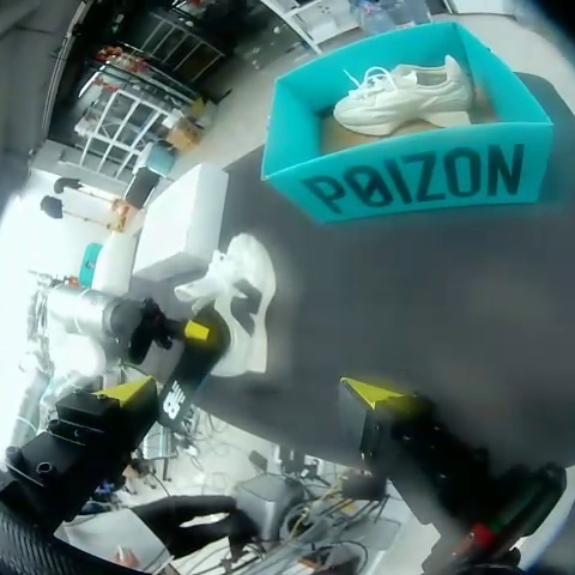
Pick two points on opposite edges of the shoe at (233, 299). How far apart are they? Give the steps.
Actual span ≈ 23.5 cm
Edges: (213, 256), (265, 367)
Apparent span = sqrt((265 - 213)^2 + (367 - 256)^2) = 123 px
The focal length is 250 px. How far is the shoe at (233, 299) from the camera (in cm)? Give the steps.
Distance from the camera = focal length * actual span / apparent span = 250 * 23.5 / 123 = 47.8 cm
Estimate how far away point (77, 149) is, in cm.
351.0
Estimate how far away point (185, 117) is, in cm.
274.7
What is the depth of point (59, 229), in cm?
338.0
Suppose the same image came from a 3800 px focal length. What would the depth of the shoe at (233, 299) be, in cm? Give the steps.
Distance from the camera = focal length * actual span / apparent span = 3800 * 23.5 / 123 = 726.0 cm
